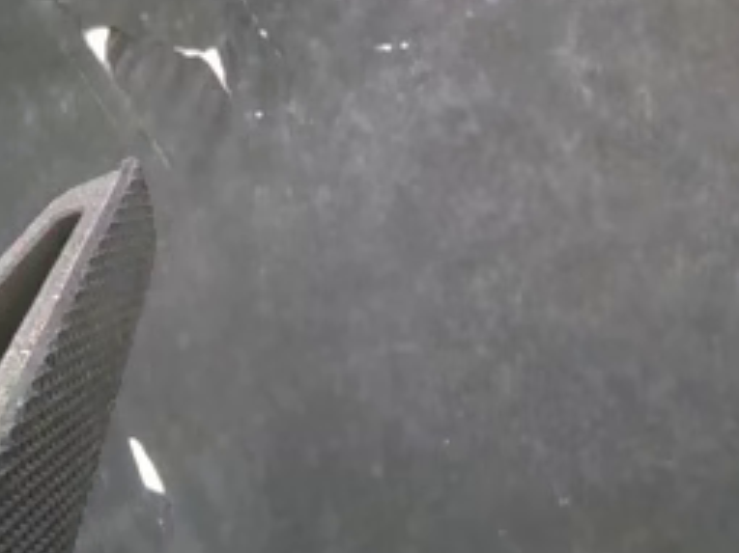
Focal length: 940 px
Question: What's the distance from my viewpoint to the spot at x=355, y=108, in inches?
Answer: 11.6 in

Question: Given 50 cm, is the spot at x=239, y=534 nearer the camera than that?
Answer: yep

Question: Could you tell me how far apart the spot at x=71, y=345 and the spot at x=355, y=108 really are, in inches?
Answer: 7.8 in

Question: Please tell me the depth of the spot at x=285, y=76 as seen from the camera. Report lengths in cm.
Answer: 30.5 cm

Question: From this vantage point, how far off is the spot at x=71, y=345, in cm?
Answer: 10.8 cm

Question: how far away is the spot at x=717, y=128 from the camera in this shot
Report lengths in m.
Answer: 0.270 m

